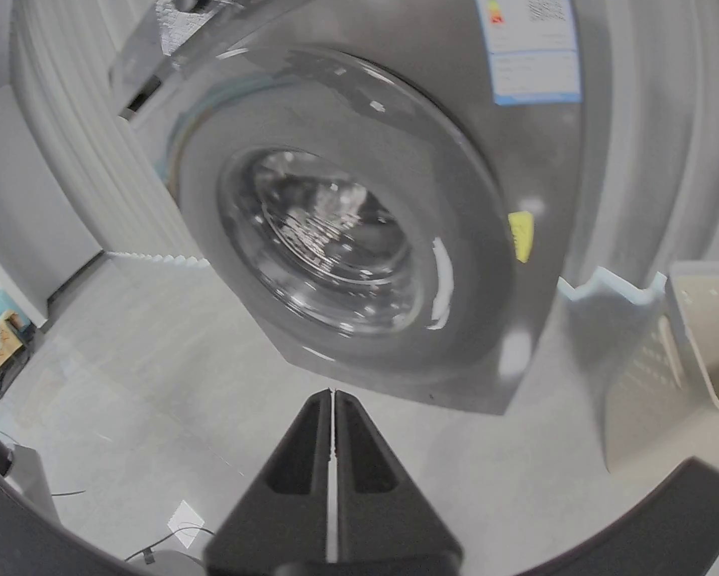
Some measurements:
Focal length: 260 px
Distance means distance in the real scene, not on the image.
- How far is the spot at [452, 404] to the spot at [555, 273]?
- 398 mm
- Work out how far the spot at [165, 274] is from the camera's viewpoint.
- 1517 mm
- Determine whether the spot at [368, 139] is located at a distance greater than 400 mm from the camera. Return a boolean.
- False
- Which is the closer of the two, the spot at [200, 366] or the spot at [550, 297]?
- The spot at [550, 297]
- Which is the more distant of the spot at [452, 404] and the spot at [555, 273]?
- The spot at [452, 404]
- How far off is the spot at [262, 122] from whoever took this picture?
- 234 mm
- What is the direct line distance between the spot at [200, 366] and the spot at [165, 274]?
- 1077 mm
